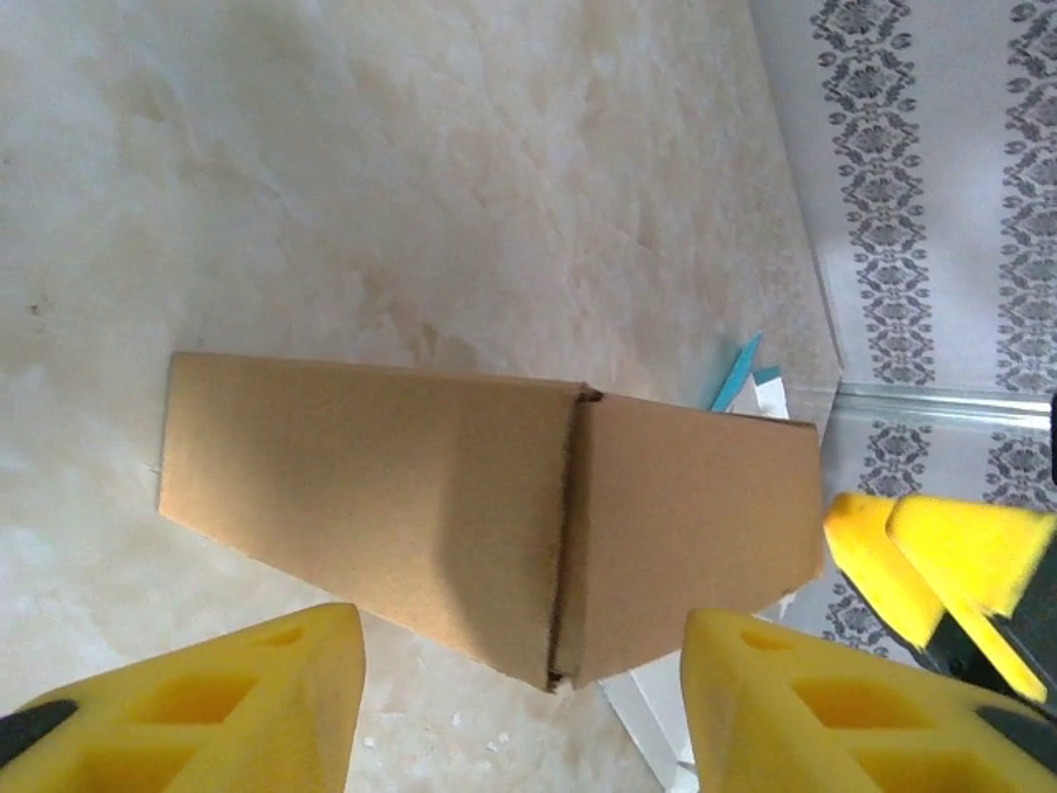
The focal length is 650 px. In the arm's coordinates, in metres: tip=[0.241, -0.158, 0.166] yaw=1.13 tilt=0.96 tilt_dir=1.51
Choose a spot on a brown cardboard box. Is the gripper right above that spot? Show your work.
Brown cardboard box: at (537, 524)
Where the gripper would land: (94, 471)
Gap right in the picture ≈ 0.016 m
Gap up in the picture ≈ 0.011 m (as if seen from straight overhead; perspective puts the point's pixel below the landing spot)
Picture right, in the arm's axes = (cos(yaw), sin(yaw)) = (cos(1.13), sin(1.13)) = (0.427, 0.904)
Picture up, in the arm's axes = (-sin(yaw), cos(yaw)) = (-0.904, 0.427)
Move = gap right · picture right + gap up · picture up = 0.016 · (0.427, 0.904) + 0.011 · (-0.904, 0.427) = (-0.003, 0.019) m
New position = tip + move = (0.241, -0.158) + (-0.003, 0.019) = (0.238, -0.139) m
Distance to move = √((-0.003)² + 0.019²) = 0.019 m
Lined up (within 0.02 m)? 0.019 < 0.02, so yes
